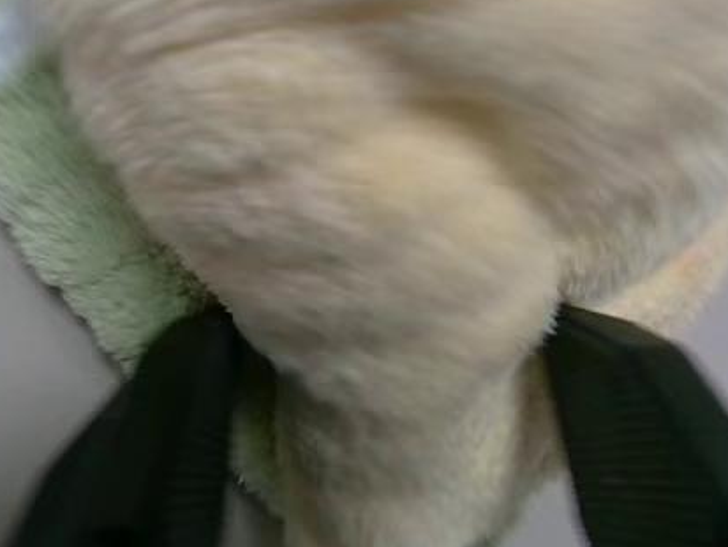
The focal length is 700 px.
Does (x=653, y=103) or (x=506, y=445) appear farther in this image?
(x=506, y=445)

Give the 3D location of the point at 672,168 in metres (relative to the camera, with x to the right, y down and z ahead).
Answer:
(0.033, -0.011, 0.077)

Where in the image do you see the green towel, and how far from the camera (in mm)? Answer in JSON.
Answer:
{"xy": [60, 209], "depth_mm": 101}

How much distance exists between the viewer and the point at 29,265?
11.0cm

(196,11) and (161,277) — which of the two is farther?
(161,277)

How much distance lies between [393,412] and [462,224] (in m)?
0.022

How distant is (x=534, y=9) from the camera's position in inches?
2.52

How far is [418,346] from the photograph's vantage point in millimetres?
73

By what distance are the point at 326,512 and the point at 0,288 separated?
0.062 meters

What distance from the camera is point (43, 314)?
10.7 centimetres

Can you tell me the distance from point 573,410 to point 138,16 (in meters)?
0.064

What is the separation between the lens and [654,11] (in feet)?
0.223

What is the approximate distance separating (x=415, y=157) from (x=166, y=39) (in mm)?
26

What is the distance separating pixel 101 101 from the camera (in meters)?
0.067

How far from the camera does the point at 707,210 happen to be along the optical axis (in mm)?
88

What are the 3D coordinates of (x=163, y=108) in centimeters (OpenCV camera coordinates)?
(-1.9, -1.5, 6.3)

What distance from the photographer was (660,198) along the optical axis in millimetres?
80
